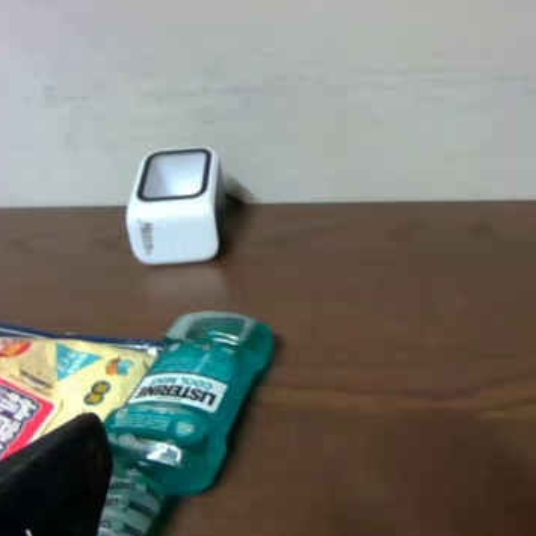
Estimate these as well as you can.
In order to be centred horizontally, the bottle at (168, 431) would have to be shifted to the right.
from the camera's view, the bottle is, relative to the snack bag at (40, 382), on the right.
